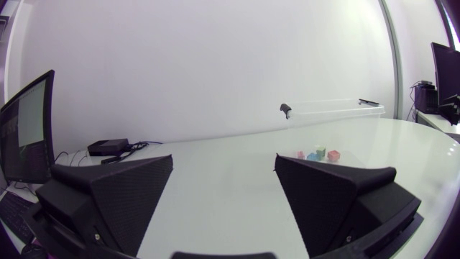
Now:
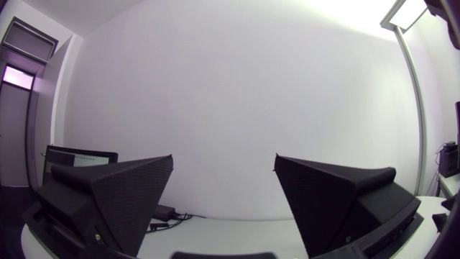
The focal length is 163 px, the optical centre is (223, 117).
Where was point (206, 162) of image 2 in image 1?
[153, 72]
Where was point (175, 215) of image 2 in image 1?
[128, 146]
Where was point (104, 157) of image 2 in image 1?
[41, 81]
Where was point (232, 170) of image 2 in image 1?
[182, 76]
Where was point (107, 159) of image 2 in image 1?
[44, 82]
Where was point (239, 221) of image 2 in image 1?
[200, 140]
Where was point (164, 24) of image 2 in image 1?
out of view
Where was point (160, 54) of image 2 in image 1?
out of view
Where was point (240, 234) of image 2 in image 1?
[201, 151]
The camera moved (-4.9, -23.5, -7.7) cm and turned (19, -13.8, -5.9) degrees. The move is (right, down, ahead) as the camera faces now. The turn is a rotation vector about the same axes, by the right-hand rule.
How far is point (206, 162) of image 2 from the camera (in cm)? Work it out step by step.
Same point in image 1: (153, 72)
Lens distortion: too large to triangulate
Depth by eye ≈ 88.0 cm
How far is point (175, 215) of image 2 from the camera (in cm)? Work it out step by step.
Same point in image 1: (128, 146)
Lens distortion: too large to triangulate
Depth by eye ≈ 83.9 cm
